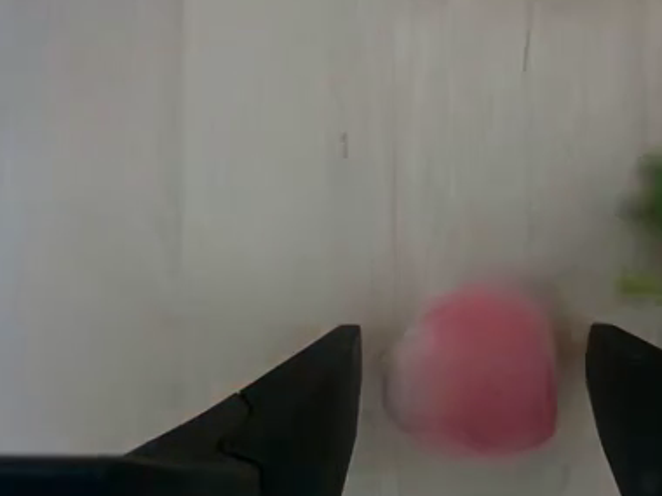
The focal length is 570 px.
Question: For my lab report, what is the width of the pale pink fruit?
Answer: Measured across, the pale pink fruit comes to 3.0 cm.

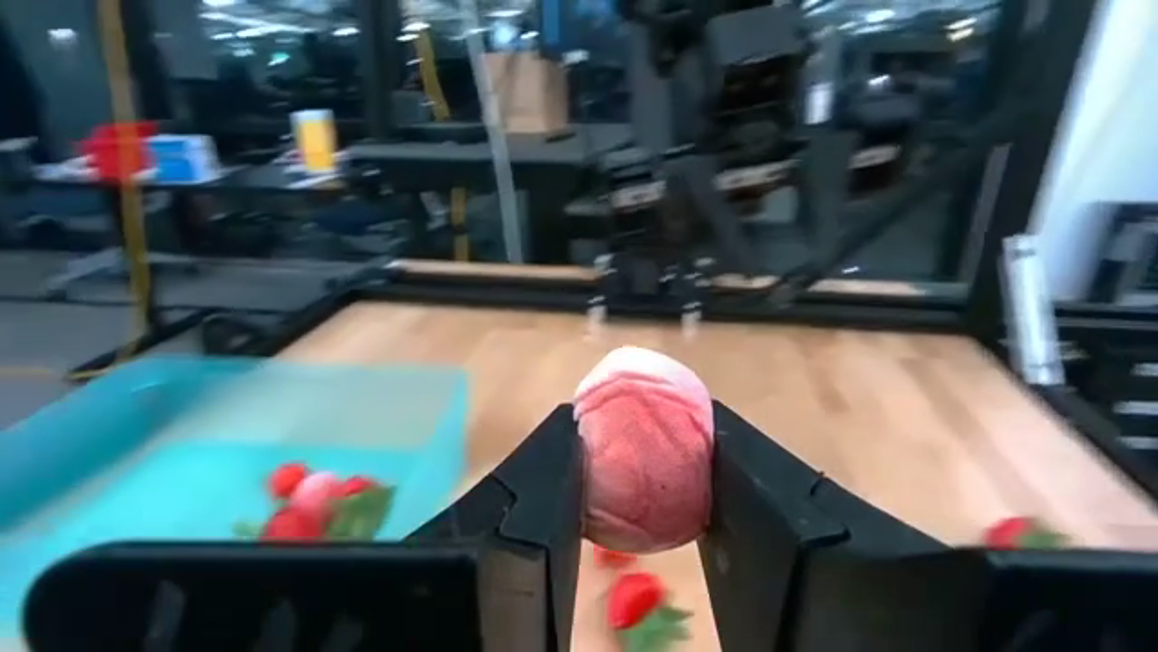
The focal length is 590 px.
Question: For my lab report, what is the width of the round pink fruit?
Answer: Measured across, the round pink fruit comes to 2.0 cm.

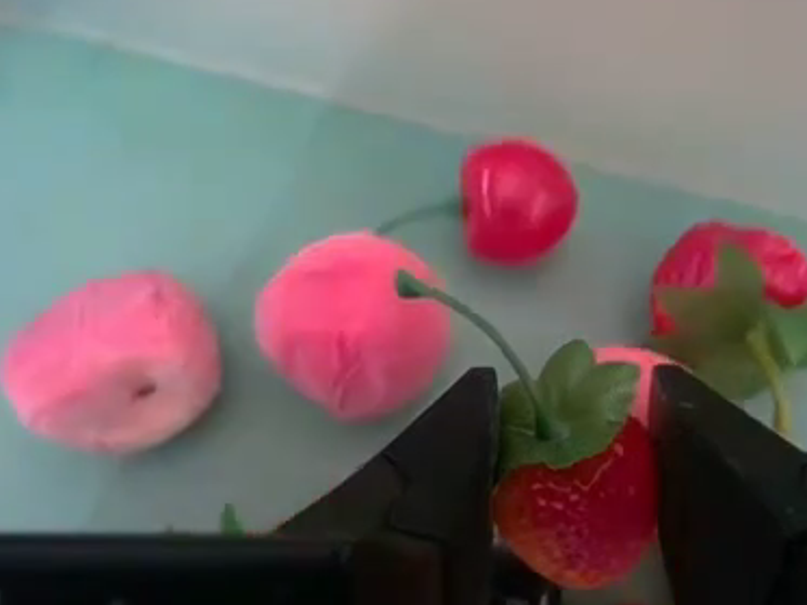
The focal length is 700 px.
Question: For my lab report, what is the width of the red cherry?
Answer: Measured across, the red cherry comes to 2.3 cm.

